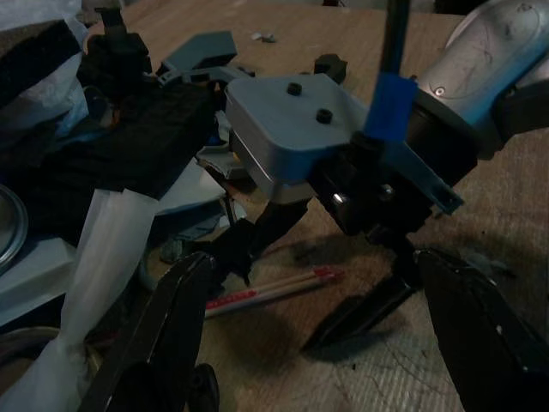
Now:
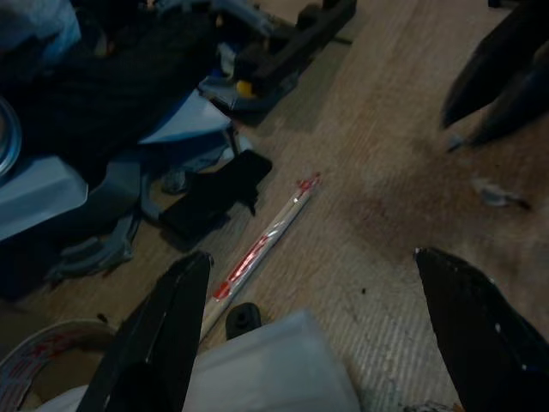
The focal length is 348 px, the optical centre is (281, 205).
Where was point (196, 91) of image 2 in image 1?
[193, 160]
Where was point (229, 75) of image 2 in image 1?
[225, 142]
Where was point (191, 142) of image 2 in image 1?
[189, 211]
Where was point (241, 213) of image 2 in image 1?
[235, 283]
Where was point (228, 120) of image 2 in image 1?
[223, 190]
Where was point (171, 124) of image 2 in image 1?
[170, 196]
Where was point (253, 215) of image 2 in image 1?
[247, 286]
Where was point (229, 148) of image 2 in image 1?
[225, 217]
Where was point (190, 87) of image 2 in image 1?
[187, 157]
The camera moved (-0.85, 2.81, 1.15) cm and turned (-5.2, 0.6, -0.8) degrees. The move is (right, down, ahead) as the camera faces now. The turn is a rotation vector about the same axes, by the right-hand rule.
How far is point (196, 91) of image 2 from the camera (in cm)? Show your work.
Same point in image 1: (193, 160)
Lens distortion: small
With the camera's turn undone = (193, 160) rotated by (5.2, -0.6, 0.8) degrees = (189, 126)
Parallax in y = 126 − 91 = 35 px
Pixels from centre = 126 − 205 = -79 px
Depth = (focal length × move down − pixels from centre × move ahead) ÷ parallax = (348 × 2.81 − (-79) × 1.15) ÷ 35 = (977.88 − (-90.85)) ÷ 35 = 1068.73 ÷ 35 = 30.5 cm
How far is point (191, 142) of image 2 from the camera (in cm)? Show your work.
Same point in image 1: (189, 211)
Lens distortion: small
With the camera's turn undone = (189, 211) rotated by (5.2, -0.6, 0.8) degrees = (185, 178)
Parallax in y = 178 − 142 = 36 px
Pixels from centre = 178 − 205 = -27 px
Depth = (focal length × move down − pixels from centre × move ahead) ÷ parallax = (348 × 2.81 − (-27) × 1.15) ÷ 36 = (977.88 − (-31.05)) ÷ 36 = 1008.93 ÷ 36 = 28.0 cm
